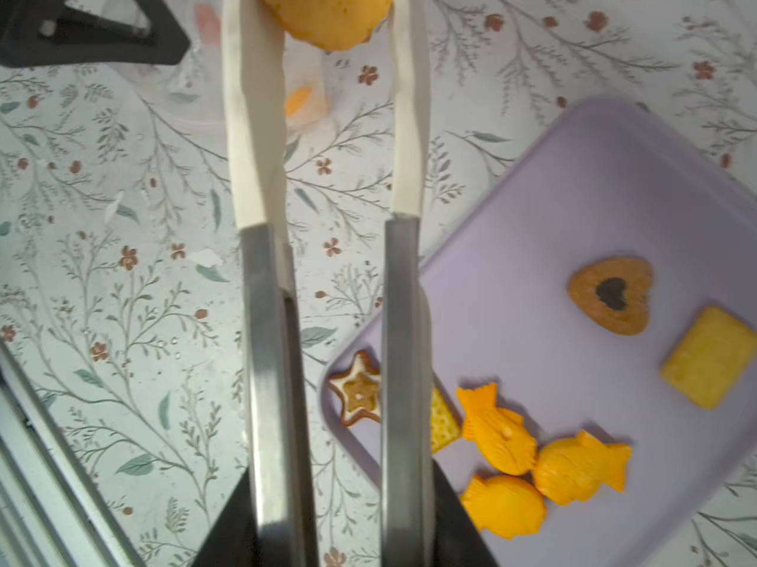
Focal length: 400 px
> am i left of the yellow square located at <711, 358>
1: No 2: Yes
2: Yes
> Can you tell me how I should move the hand, sideways, vertically and forward or back, to get to the lavender tray located at <612, 187>?
1: 19.2 cm left / 0.0 cm up / 21.9 cm forward 2: 19.2 cm right / 0.0 cm up / 21.9 cm forward
2: 19.2 cm right / 0.0 cm up / 21.9 cm forward
> Give the horizontal offset in the image from the fingertips to the brown heart cookie located at <608, 289>.
1: 17.8 cm left 2: 17.8 cm right
2: 17.8 cm right
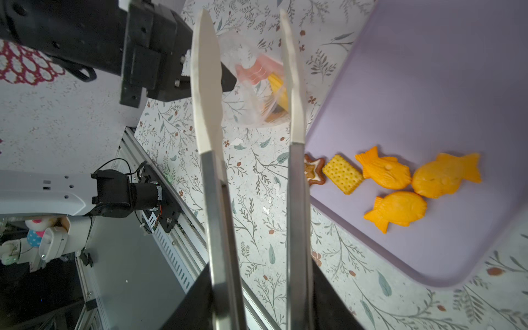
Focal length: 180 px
> am i left of the lavender tray located at <428, 93>
1: Yes 2: No
1: Yes
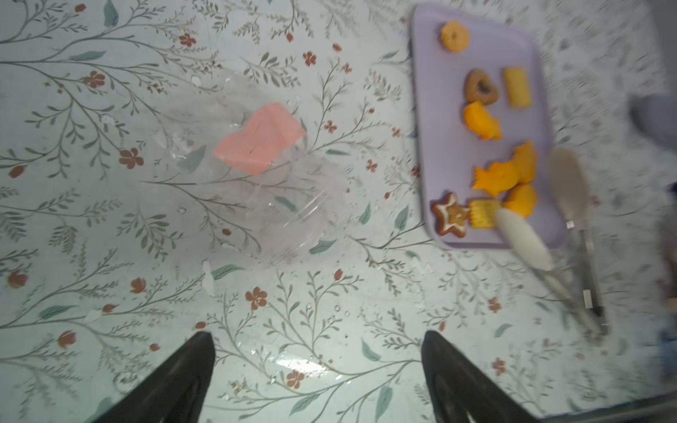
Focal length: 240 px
> am i left of the tray located at <452, 150>
1: Yes 2: No
1: Yes
